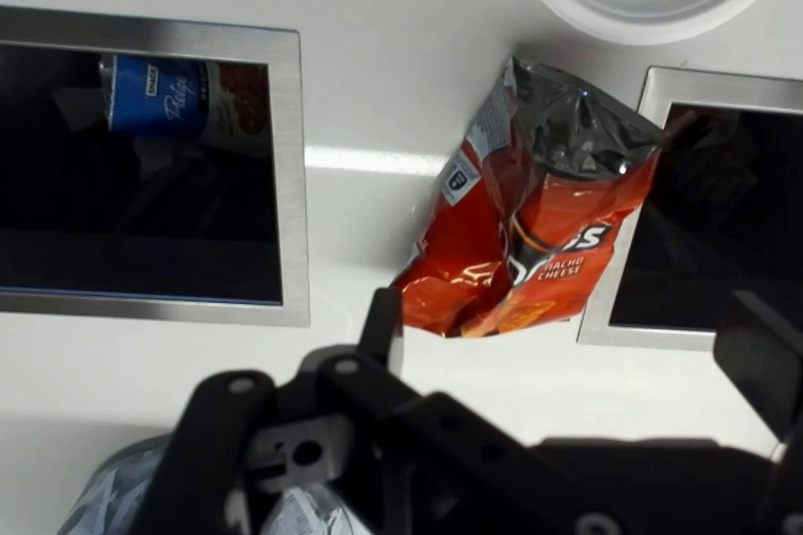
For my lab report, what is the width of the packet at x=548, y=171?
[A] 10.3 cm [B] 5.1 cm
[A] 10.3 cm

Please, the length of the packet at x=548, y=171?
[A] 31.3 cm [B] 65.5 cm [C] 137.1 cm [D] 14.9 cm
[D] 14.9 cm

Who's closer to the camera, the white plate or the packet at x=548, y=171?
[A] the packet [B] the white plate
[A] the packet

